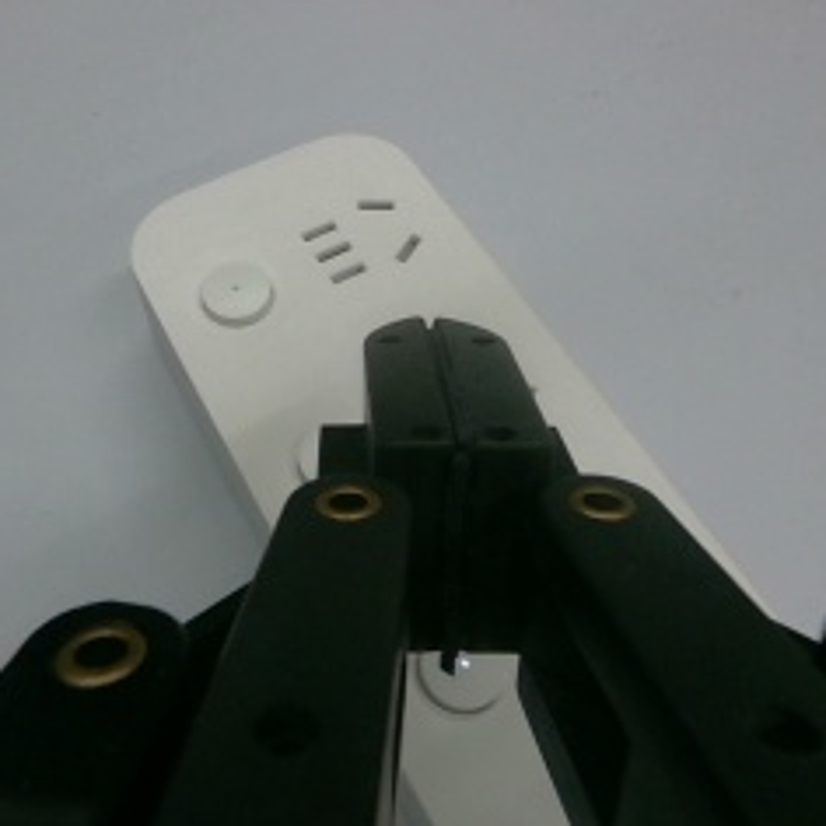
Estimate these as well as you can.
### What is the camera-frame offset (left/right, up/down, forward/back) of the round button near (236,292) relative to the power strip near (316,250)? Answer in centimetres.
Left 1.6 cm, down 1.0 cm, back 0.7 cm

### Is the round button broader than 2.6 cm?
No

